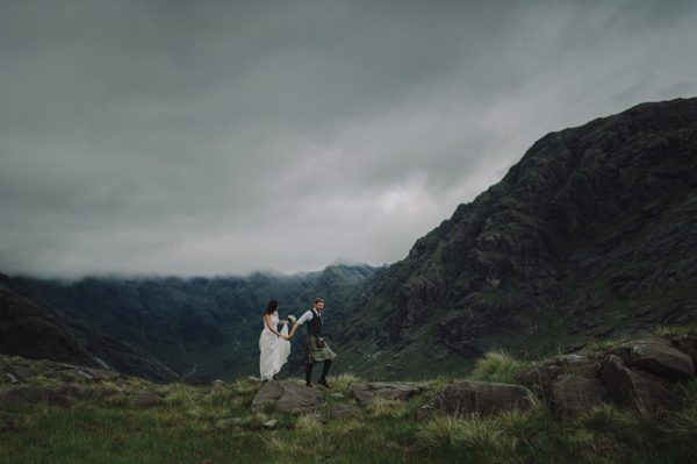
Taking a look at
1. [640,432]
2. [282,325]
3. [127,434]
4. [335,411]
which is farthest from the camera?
[282,325]

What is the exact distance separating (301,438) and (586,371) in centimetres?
808

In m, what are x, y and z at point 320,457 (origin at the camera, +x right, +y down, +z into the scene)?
(-0.61, 4.84, 6.66)

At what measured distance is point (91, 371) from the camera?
92.1 feet

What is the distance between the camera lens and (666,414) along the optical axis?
20.0 ft

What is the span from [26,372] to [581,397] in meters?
33.3

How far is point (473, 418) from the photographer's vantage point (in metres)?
7.64

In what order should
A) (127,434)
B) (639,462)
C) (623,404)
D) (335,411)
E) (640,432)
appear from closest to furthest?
(639,462) < (640,432) < (623,404) < (127,434) < (335,411)

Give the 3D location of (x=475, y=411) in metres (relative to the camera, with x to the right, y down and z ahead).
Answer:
(3.49, 4.91, 8.51)

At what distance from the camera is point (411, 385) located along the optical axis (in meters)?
14.8

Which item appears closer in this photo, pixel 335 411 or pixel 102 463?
pixel 102 463

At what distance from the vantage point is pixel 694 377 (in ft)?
22.0

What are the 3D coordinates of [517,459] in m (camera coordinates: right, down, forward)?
(3.05, 4.11, 5.60)

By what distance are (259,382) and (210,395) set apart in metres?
3.61

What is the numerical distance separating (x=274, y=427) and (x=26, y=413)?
27.0 ft

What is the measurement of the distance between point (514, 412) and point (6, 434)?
41.7ft

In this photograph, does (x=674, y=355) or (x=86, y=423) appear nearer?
(x=674, y=355)

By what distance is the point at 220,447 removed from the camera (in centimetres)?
809

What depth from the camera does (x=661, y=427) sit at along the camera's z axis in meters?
5.56

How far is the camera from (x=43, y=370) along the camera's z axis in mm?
24875

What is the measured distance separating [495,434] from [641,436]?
245 centimetres

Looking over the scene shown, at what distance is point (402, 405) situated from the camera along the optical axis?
11.3 meters

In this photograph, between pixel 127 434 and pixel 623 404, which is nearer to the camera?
pixel 623 404
